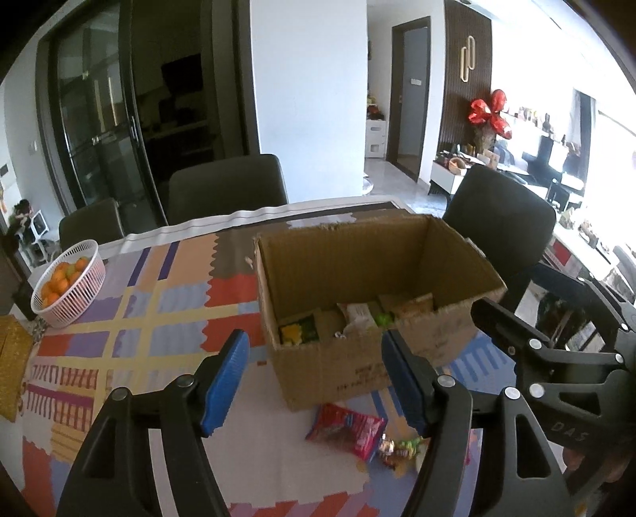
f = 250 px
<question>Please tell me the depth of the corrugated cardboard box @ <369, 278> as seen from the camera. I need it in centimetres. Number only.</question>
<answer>33.5</answer>
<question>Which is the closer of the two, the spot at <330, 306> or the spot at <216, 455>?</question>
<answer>spot at <216, 455></answer>
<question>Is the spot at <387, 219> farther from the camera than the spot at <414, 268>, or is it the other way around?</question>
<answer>spot at <414, 268></answer>
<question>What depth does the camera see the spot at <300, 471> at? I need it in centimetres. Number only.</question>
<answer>19.9</answer>
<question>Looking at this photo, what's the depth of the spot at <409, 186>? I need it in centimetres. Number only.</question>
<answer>254.8</answer>
